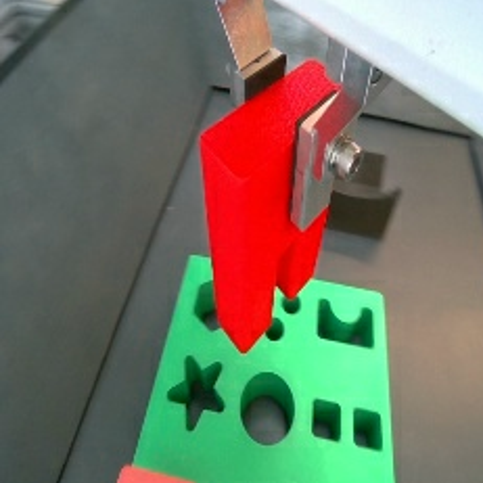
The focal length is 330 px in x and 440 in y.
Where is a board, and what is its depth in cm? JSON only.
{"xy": [316, 398], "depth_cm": 32.0}
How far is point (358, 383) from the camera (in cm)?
32.8
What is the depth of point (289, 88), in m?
0.14
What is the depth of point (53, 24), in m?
0.41
